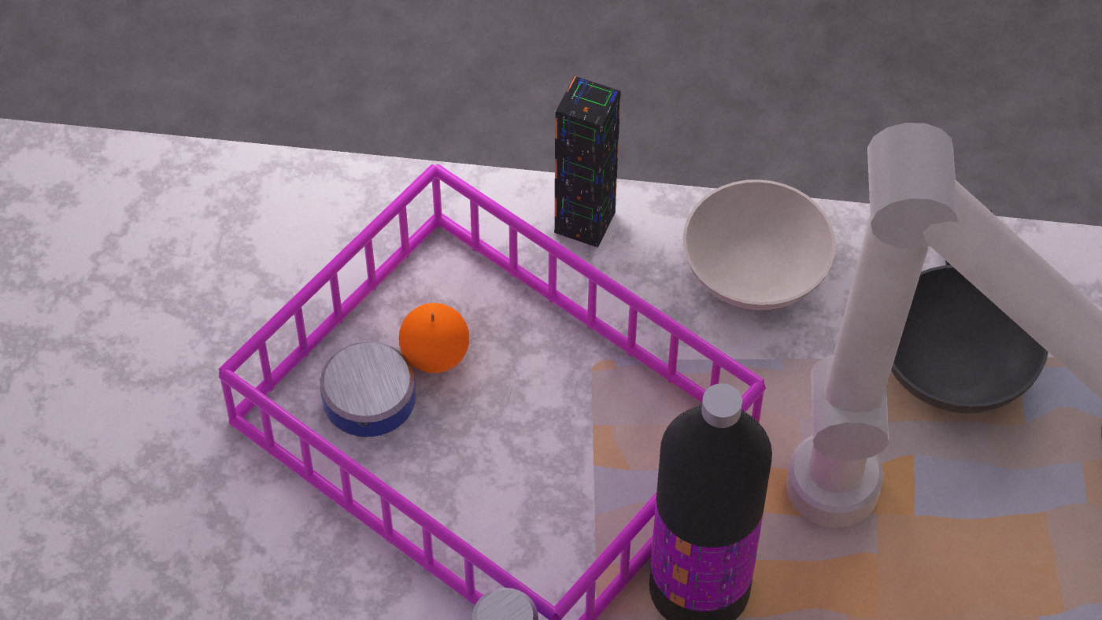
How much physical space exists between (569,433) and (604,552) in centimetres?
19.3

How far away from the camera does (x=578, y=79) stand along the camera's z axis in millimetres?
2143

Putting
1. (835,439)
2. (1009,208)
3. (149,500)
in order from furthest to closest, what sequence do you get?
1. (1009,208)
2. (149,500)
3. (835,439)

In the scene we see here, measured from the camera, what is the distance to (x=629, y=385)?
7.176 ft

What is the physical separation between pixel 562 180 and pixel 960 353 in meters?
0.399

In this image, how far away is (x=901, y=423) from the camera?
2.166 metres

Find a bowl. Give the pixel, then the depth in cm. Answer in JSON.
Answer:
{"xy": [963, 348], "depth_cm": 220.6}

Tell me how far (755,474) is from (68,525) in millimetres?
636

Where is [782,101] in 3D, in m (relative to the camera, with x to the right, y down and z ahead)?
(0.332, -0.301, 3.446)

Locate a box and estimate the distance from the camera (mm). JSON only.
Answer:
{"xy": [586, 160], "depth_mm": 2165}

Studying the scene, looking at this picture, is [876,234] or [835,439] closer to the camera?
[876,234]

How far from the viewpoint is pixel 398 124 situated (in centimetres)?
342.0

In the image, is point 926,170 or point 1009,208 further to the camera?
point 1009,208

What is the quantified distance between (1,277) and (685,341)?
2.141 feet

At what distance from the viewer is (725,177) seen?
337.1 centimetres

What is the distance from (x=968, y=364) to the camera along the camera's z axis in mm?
2196

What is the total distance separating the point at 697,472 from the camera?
1.849 m

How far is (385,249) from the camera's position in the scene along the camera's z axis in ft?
7.447

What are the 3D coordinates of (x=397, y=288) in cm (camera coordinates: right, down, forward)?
(-14.4, -2.0, 224.5)
